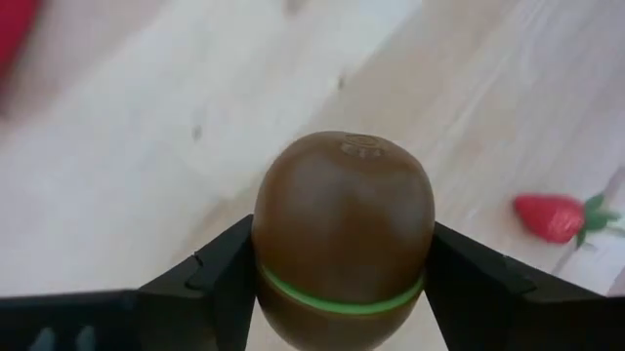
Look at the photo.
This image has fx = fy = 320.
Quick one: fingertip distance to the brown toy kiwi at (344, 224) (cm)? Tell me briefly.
Right now, the brown toy kiwi at (344, 224) is 3.6 cm from the gripper tips.
